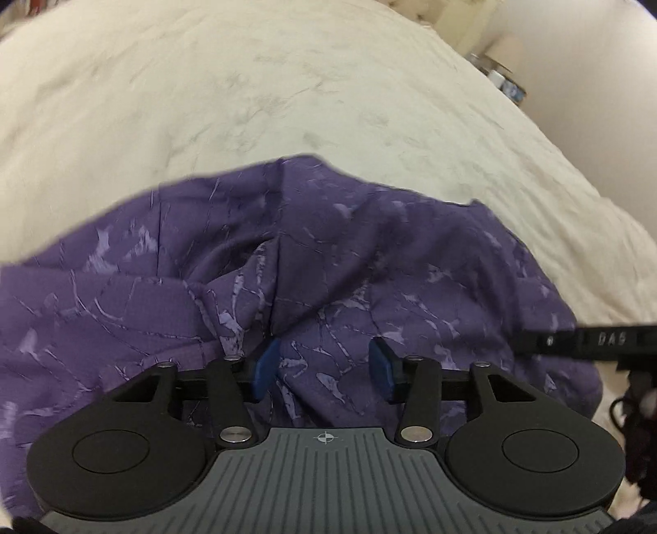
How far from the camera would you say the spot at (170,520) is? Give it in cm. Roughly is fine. Approx. 4 centimetres.
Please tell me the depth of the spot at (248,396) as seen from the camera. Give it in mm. Approx. 88 millimetres.
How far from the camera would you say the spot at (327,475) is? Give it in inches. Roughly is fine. Approx. 2 inches.
